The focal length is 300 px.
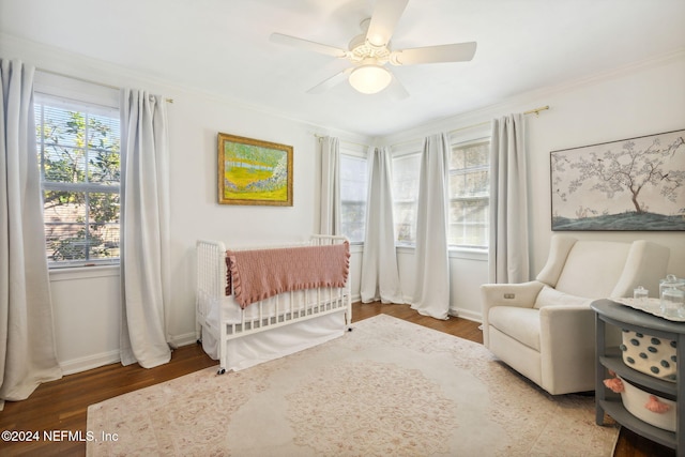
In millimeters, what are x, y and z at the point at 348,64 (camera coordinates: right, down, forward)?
(47, -1304, 2359)

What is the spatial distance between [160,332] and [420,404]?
83.0 inches

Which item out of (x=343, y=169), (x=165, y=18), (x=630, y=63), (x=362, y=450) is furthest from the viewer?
(x=343, y=169)

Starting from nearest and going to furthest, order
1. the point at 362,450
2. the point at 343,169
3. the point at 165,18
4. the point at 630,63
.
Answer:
the point at 362,450
the point at 165,18
the point at 630,63
the point at 343,169

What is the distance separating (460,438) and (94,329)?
2.72 meters

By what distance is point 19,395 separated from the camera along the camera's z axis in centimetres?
189

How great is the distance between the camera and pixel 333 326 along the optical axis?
2959 millimetres

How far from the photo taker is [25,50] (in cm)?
206

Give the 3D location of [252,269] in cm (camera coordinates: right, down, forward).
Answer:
(-70, 32, 230)

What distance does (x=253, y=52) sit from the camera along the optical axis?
2217 millimetres

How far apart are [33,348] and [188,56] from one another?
2.38 metres

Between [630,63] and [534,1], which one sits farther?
[630,63]

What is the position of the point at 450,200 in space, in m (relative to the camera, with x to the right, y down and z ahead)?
(1.35, -0.35, 3.73)

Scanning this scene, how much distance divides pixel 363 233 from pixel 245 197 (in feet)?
6.23

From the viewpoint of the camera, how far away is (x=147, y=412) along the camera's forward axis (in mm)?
1753

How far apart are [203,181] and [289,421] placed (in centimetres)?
224

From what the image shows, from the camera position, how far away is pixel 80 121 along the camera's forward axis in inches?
92.3

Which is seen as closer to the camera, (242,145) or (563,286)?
(563,286)

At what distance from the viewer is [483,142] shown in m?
3.43

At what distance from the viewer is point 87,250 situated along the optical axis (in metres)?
2.38

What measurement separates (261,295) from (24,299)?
153 cm

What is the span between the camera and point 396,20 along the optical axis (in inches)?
57.0
